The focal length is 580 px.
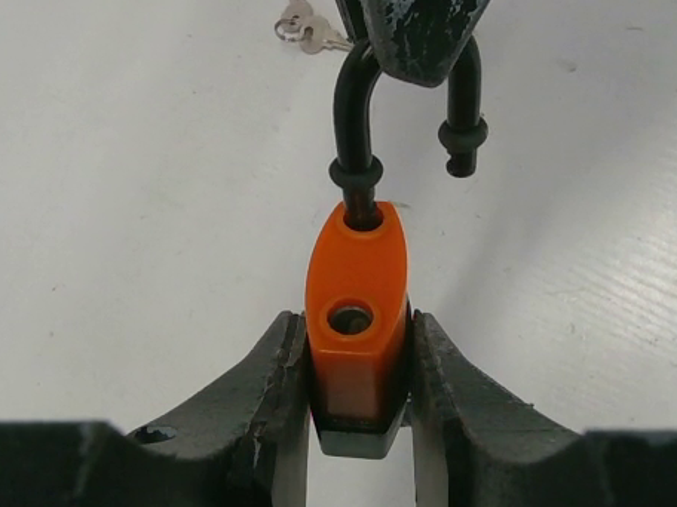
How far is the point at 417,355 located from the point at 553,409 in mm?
142

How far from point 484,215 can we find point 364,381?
161 mm

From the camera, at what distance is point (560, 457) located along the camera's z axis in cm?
3.9

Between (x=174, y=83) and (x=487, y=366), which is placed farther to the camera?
(x=174, y=83)

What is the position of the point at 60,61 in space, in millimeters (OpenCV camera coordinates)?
(-185, -128, 393)

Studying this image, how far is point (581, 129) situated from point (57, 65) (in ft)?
1.100

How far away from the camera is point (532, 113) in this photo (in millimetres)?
254

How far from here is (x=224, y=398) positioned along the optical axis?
0.090 metres

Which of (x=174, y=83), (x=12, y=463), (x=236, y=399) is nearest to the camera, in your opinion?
(x=12, y=463)

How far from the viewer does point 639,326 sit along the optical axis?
0.220m

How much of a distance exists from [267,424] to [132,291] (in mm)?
272

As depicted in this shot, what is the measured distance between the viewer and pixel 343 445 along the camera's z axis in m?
0.125

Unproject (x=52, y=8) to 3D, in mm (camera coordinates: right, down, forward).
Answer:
(-197, -170, 408)

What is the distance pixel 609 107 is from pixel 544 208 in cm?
5.1

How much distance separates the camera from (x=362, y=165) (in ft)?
0.372

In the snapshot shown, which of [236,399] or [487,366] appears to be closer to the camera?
[236,399]

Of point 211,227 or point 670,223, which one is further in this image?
point 211,227

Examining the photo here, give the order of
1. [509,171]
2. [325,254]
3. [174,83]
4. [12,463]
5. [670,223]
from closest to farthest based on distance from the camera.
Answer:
[12,463]
[325,254]
[670,223]
[509,171]
[174,83]

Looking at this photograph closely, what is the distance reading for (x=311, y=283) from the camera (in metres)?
0.116

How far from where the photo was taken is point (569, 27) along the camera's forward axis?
25.3 centimetres

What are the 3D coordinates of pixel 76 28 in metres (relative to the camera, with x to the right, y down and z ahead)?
(-0.174, -0.150, 0.393)

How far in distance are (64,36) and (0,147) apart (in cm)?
8.7

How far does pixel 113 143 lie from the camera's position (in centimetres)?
35.8
